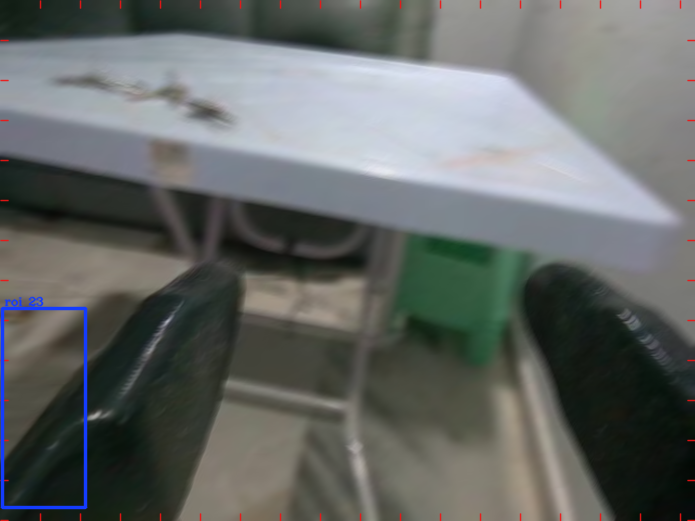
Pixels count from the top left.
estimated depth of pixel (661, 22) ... 801 mm
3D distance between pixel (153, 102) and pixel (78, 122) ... 96 mm
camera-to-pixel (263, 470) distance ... 897 mm
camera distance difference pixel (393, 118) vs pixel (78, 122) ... 134 mm
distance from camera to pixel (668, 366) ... 62 mm
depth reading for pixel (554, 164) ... 402 mm
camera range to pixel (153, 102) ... 435 mm
